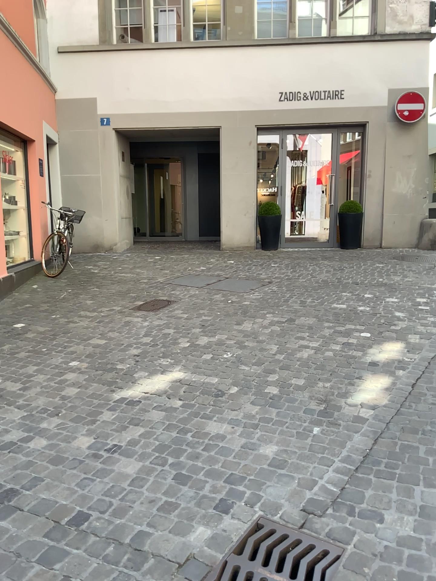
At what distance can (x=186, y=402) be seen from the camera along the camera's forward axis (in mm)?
3100

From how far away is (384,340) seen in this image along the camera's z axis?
4.13 metres

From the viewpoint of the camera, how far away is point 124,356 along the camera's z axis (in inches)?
156

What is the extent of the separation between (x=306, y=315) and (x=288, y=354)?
1.05 metres

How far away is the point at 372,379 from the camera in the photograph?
11.0 ft

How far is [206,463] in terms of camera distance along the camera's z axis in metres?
2.43

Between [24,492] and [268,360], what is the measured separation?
2.01m

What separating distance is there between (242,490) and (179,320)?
110 inches

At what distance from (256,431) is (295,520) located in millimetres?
727

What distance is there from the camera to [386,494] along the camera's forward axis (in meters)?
2.13

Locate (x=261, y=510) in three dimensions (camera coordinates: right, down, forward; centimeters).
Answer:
(18, 95, 207)

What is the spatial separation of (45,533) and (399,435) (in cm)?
180

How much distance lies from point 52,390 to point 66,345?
3.21ft

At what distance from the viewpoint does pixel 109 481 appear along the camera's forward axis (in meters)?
2.29

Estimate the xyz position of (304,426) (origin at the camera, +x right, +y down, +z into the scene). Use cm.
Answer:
(48, 78, 273)

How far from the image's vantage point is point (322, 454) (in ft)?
8.08

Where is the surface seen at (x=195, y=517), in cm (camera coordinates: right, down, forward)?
(-10, 96, 204)

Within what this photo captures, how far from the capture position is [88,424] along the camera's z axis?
284cm
